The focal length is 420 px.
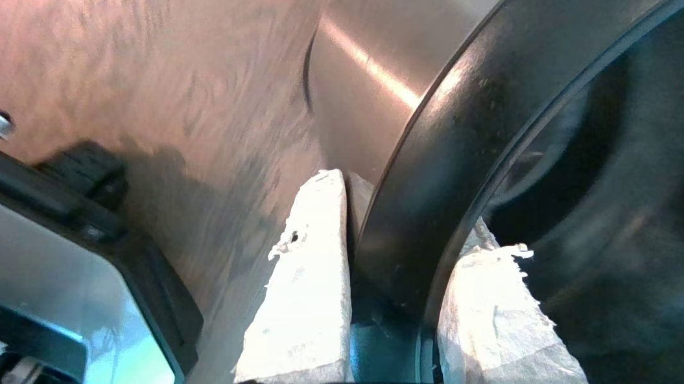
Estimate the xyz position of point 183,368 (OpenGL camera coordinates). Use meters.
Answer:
(-0.181, -0.201, -0.471)

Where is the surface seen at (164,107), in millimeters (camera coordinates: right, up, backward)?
(-242, 114, -580)

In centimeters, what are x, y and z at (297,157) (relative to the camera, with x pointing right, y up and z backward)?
(-6.3, 4.9, -60.9)

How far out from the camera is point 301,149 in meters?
0.607

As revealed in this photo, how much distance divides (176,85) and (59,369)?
36.4 cm

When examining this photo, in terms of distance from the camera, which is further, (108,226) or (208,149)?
(208,149)

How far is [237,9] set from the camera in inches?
21.87

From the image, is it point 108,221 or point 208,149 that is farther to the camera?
point 208,149

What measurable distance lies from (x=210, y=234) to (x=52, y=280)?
249 millimetres

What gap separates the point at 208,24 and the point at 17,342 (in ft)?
1.390

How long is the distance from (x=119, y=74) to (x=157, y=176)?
14.2 centimetres

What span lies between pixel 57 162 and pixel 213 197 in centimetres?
19.3

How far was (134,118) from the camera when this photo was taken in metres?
0.581

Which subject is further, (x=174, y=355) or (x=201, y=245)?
(x=201, y=245)

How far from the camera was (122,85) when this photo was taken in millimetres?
570

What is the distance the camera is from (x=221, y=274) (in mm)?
651

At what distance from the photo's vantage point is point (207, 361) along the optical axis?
27.26 inches

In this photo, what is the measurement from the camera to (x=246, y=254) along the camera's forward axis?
64.5 cm

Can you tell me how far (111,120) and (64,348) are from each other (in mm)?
302

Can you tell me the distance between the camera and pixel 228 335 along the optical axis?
2.234 feet

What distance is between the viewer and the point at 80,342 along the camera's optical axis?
1.387ft
